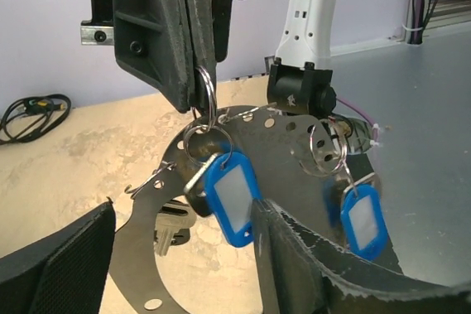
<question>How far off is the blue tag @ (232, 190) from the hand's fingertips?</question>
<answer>roughly 2.5 cm</answer>
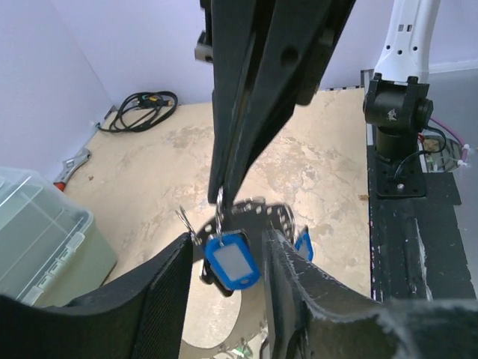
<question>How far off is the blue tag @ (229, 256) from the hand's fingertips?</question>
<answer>roughly 3.4 cm</answer>
